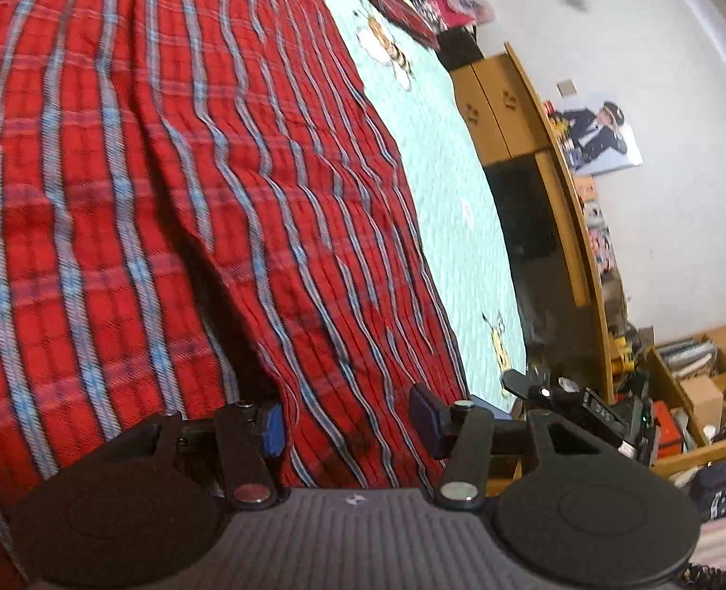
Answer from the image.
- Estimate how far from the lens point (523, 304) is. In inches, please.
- 54.5 inches
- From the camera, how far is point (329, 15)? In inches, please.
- 9.6 inches
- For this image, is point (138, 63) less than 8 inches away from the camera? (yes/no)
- yes
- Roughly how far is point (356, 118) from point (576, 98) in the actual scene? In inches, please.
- 67.5 inches
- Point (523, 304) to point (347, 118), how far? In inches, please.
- 53.5 inches
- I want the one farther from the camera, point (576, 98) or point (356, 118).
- point (576, 98)
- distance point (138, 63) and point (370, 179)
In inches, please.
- 6.4 inches
